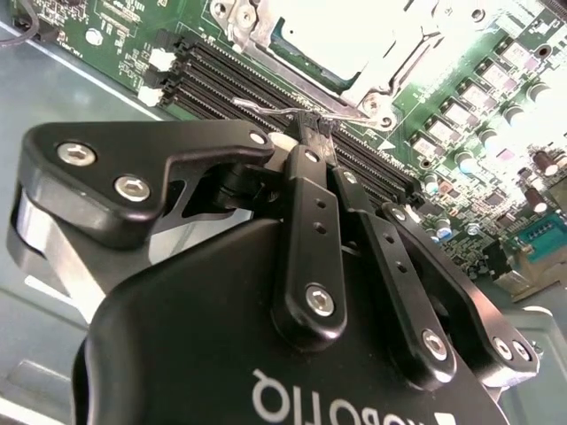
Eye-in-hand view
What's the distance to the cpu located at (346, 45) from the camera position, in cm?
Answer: I'd estimate 15.2 cm.
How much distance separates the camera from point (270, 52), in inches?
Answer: Close to 6.4 in.
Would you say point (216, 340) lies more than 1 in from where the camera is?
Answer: Yes.
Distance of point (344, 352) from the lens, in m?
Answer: Around 0.071 m.
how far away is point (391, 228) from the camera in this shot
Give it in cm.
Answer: The camera is 11.1 cm from point (391, 228).
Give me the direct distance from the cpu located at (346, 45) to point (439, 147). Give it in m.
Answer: Somewhere around 0.070 m.
